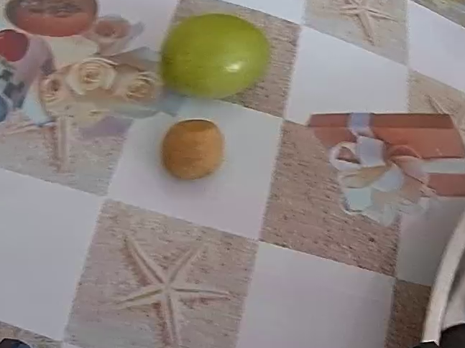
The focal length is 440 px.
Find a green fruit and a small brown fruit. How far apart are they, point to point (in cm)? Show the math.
Green fruit: at (213, 56), depth ≈ 17.3 cm
Small brown fruit: at (192, 143), depth ≈ 17.0 cm
Gap in the image plane ≈ 3.8 cm
Depth gap = 17.3 − 17.0 = 0.3 cm
Straight-line distance = √(gap in the image plane² + depth gap²) = √(3.8² + 0.3²) = 3.8 cm
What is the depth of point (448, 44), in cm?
24.0
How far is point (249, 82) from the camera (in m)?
0.187
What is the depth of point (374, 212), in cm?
19.7
